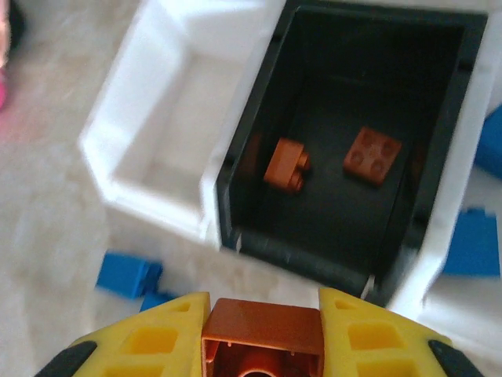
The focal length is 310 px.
Ranked by vertical place in the image, with rank 1 nearest the top edge, which of the orange-brown brick located at x=290, y=161 or the blue brick located at x=128, y=275 has the higher-numbered rank? Format: JSON
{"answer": "the blue brick"}

A person stands across from the camera looking straight at it. To that person, is the orange-brown brick located at x=290, y=161 on the left or right side of the blue brick located at x=128, y=275? Format: JSON
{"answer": "left"}

If the photo were read like a map with north at the top, which of the blue brick located at x=128, y=275 or the orange-brown brick located at x=290, y=161 would be further north? Format: JSON
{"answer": "the orange-brown brick"}

If the image were flipped left-to-right, on which side of the orange-brown brick located at x=290, y=161 would the blue brick located at x=128, y=275 be, right or left? Format: JSON
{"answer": "right"}

